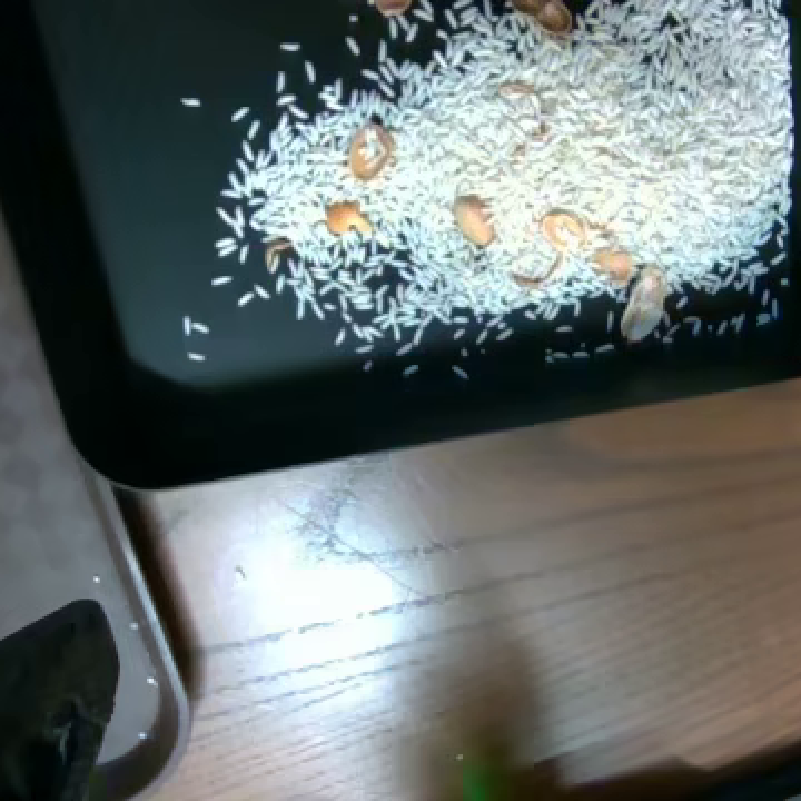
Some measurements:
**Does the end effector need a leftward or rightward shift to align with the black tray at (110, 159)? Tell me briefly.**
Looks like left.

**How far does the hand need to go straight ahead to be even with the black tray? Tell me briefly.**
Around 18.1 centimeters forward.

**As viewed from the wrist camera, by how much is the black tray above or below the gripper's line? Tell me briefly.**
4.4 centimeters up.

